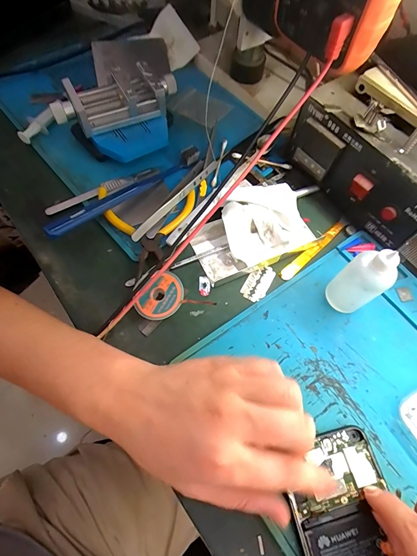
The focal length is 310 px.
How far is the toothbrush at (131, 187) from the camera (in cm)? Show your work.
Opposite edges: (47, 233), (198, 151)
Real size parallel to the image plane ~ 18.0 cm
Size in pixels = sqrt((198 - 47)**2 + (233 - 151)**2) = 172 px
Depth = focal length * real size / size in pixels = 310 * 18.0 / 172 = 32.4 cm
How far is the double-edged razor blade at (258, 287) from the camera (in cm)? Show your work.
Opposite edges: (270, 266), (249, 301)
Real size parallel to the image plane ~ 4.0 cm
Size in pixels = sqrt((270 - 249)**2 + (301 - 266)**2) = 41 px
Depth = focal length * real size / size in pixels = 310 * 4.0 / 41 = 30.2 cm
